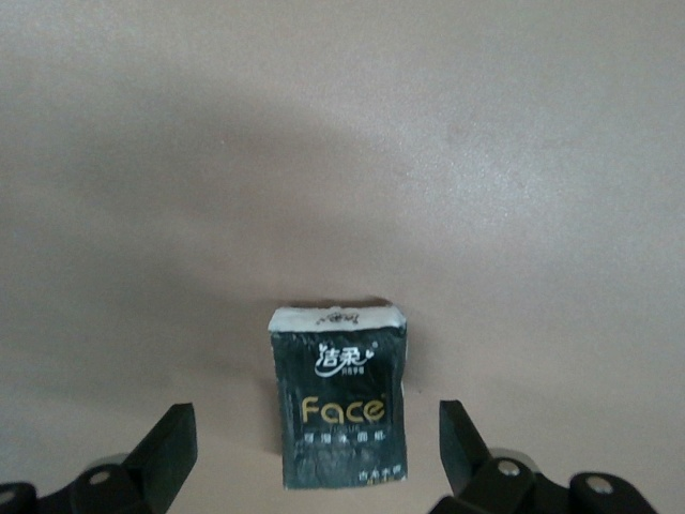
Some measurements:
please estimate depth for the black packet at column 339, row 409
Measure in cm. 15.3 centimetres.
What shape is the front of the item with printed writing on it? Its front is roughly rectangular.
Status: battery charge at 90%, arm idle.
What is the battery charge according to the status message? 90%
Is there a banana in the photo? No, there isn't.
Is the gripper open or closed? The gripper is open.
